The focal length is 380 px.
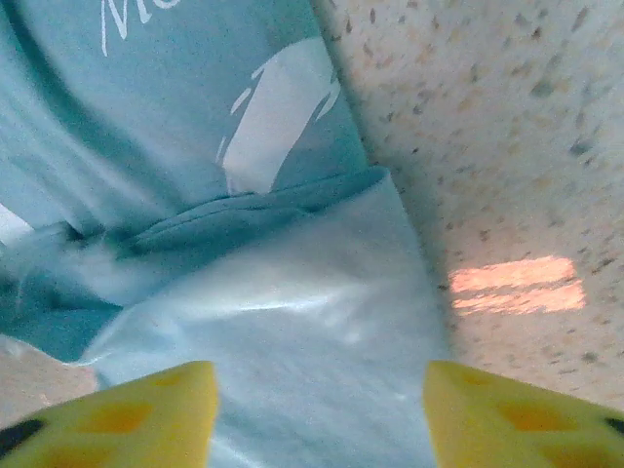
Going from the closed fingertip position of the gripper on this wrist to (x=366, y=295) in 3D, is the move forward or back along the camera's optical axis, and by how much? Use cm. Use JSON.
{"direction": "forward", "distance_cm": 2.8}

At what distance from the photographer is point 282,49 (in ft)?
0.332

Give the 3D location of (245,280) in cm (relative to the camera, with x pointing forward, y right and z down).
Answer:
(13.0, -2.3, 1.4)

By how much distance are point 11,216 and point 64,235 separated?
0.032 meters

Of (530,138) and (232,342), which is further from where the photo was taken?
(232,342)

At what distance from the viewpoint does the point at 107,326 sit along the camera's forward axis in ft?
0.567

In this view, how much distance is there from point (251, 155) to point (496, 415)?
0.308 feet

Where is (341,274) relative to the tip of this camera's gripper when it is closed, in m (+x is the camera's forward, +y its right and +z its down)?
(0.026, 0.007, -0.023)

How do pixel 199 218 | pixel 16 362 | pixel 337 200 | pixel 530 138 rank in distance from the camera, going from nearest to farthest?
pixel 530 138 → pixel 337 200 → pixel 199 218 → pixel 16 362

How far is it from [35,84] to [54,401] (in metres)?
0.301

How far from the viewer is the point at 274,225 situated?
4.88 inches

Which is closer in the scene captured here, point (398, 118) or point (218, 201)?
point (398, 118)

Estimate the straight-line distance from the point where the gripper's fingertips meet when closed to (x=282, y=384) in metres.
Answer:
0.073

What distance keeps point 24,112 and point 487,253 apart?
0.165 metres

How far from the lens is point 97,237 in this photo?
0.526 feet

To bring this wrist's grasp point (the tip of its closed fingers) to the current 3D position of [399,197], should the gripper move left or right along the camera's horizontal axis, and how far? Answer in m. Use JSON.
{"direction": "right", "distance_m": 0.024}

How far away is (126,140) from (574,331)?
159mm

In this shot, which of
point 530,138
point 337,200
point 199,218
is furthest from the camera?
point 199,218

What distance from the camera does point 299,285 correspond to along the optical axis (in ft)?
0.407

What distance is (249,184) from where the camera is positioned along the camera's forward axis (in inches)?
4.96

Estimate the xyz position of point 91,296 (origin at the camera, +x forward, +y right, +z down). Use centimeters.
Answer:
(17.2, -10.1, 2.7)

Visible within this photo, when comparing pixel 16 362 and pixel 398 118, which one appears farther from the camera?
pixel 16 362

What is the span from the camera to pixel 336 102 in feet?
0.344

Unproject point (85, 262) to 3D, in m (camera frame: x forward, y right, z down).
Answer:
(0.163, -0.098, 0.011)

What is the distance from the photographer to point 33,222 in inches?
6.95

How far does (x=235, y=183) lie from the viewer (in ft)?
0.419

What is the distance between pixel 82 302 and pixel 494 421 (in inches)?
7.14
